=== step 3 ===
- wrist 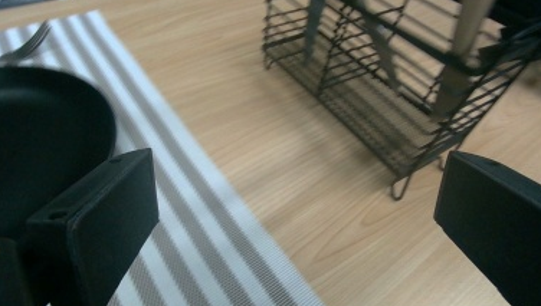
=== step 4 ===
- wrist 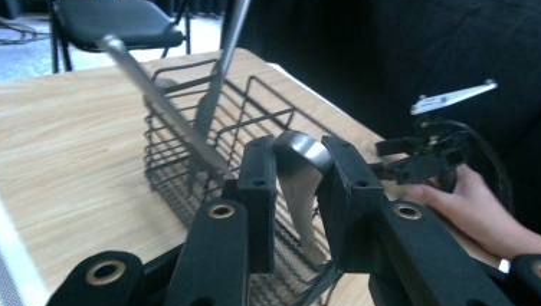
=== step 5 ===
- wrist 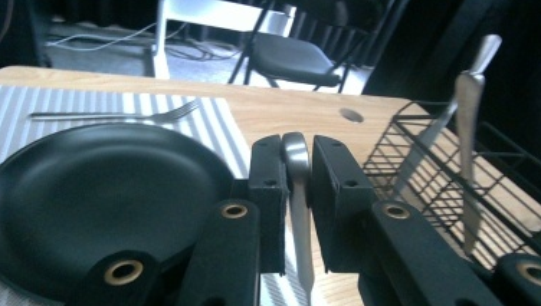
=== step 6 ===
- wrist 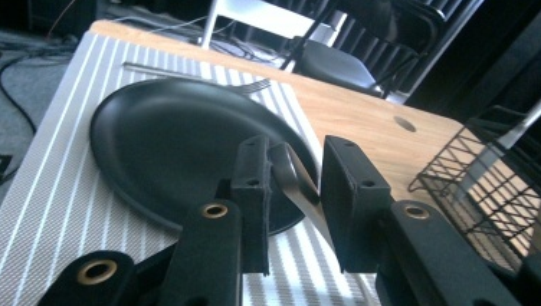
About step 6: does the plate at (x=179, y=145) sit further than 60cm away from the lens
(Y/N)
N.
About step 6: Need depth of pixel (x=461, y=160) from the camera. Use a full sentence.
Pixel (x=461, y=160) appears at a camera distance of 58.1cm.
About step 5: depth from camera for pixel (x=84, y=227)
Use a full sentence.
The camera is separated from pixel (x=84, y=227) by 26.8cm.
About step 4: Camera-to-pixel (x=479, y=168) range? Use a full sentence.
The camera is separated from pixel (x=479, y=168) by 115.7cm.
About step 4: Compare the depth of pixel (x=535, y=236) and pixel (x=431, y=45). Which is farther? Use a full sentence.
Seen from the camera, of pixel (x=535, y=236) and pixel (x=431, y=45) the further one is pixel (x=431, y=45).
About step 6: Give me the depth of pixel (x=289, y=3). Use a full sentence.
The picture puts pixel (x=289, y=3) at a depth of 202.3cm.
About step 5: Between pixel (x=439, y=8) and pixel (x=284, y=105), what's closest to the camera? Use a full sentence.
The nearer to the camera, of pixel (x=439, y=8) and pixel (x=284, y=105), is pixel (x=284, y=105).
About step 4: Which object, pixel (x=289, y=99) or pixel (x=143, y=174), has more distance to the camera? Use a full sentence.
Looking at pixel (x=289, y=99) and pixel (x=143, y=174), the one further back is pixel (x=289, y=99).
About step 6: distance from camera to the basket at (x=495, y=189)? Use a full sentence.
The z-distance from the camera to the basket at (x=495, y=189) is 38.8cm.
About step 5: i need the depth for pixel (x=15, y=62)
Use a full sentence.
Seen from the camera, pixel (x=15, y=62) lies at a depth of 126.0cm.
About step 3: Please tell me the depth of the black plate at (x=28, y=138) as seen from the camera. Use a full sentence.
The black plate at (x=28, y=138) has a depth from the camera of 26.4cm.
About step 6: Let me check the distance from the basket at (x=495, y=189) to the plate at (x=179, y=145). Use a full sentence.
Measured point to point, the basket at (x=495, y=189) and the plate at (x=179, y=145) are 38.3cm apart.
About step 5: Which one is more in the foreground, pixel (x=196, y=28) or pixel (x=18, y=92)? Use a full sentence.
Between pixel (x=196, y=28) and pixel (x=18, y=92), the one that comes first in depth is pixel (x=18, y=92).
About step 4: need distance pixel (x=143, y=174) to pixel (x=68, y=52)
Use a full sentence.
A string stretched from pixel (x=143, y=174) to pixel (x=68, y=52) would measure 82.5cm.
